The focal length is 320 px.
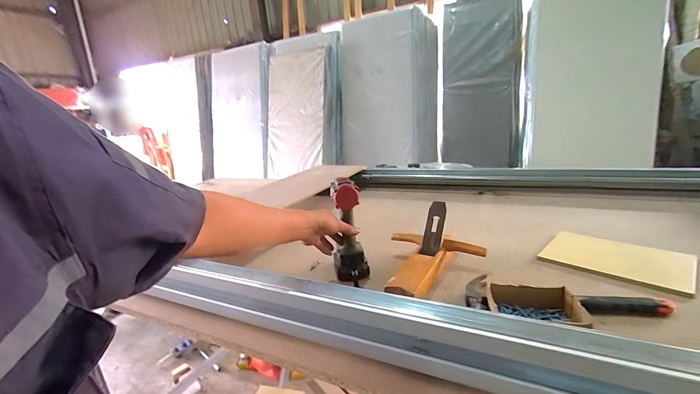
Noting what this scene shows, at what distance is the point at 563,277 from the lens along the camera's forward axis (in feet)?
2.176

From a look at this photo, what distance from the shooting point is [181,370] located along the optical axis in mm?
1694

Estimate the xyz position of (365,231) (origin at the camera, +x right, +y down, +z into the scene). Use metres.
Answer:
(0.050, 0.114, 1.043)

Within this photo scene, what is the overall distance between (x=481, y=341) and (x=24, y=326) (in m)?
0.409

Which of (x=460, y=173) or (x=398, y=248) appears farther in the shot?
(x=460, y=173)

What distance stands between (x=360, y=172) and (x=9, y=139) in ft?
4.648

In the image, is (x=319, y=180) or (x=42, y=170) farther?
(x=319, y=180)

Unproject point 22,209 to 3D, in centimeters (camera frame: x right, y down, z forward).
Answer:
(-19.0, 0.7, 18.5)

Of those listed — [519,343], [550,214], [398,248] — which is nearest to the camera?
[519,343]

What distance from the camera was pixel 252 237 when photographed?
467mm

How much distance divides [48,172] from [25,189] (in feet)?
0.048

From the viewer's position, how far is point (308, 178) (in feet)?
4.886

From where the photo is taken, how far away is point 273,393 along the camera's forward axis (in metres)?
1.392

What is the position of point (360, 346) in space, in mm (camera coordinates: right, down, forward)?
(16, 224, 477)

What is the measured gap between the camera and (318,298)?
0.489 metres

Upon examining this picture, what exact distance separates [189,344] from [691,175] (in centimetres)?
248.2

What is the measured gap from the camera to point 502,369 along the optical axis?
1.311 ft

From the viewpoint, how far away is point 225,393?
163.8cm

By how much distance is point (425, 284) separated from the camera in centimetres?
64.3

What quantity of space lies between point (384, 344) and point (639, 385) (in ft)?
0.921

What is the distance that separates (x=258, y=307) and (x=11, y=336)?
0.434m

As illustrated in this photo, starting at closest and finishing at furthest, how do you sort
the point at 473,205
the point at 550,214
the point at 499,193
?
the point at 550,214 < the point at 473,205 < the point at 499,193

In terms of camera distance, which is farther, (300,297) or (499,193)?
(499,193)
